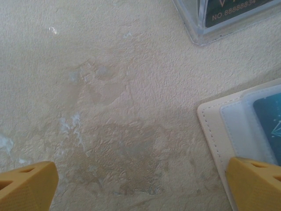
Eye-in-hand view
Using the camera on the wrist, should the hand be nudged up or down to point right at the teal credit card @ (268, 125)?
up
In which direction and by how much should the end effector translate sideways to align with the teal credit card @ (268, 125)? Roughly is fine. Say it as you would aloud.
right by seven centimetres
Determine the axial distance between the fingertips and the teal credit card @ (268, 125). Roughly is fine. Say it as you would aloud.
one centimetre
